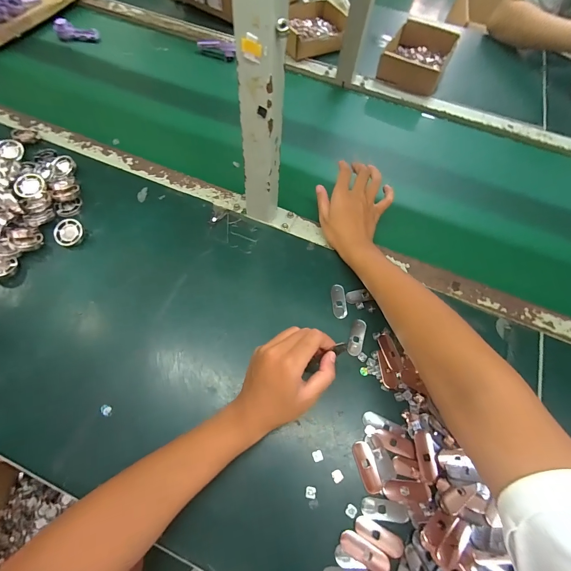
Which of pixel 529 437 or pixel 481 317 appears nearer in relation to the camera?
pixel 529 437

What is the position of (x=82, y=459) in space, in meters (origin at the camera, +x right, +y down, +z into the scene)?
(-0.217, 0.186, 0.332)

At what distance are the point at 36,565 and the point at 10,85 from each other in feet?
2.720

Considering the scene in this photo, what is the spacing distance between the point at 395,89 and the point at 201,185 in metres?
0.502

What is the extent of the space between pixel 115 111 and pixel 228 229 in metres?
0.414

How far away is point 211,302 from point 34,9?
88.5 centimetres

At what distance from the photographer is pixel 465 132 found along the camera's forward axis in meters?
0.672

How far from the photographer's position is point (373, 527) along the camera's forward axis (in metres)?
0.319

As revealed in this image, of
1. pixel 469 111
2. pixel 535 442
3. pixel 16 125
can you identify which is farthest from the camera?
pixel 469 111

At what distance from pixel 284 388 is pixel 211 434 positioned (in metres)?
0.090

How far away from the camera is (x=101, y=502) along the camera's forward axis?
280mm

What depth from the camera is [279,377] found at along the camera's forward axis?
11.84 inches

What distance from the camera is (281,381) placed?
301mm

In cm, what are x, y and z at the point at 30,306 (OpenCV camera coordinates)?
(-33.1, 2.7, 40.4)

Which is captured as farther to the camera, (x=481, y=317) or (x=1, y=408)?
(x=481, y=317)

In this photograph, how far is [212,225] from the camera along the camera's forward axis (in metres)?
0.480

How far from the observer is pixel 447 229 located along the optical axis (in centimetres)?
62.3

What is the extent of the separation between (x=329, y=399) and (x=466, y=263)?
19.23 inches

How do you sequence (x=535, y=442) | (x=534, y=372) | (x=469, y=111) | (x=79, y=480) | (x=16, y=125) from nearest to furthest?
(x=535, y=442) → (x=79, y=480) → (x=534, y=372) → (x=16, y=125) → (x=469, y=111)

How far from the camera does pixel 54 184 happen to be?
47.8 cm

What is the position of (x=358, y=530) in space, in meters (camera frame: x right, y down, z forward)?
(0.075, 0.252, 0.320)

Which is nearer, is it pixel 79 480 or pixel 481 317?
pixel 79 480

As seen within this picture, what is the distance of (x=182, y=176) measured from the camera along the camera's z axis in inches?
20.84
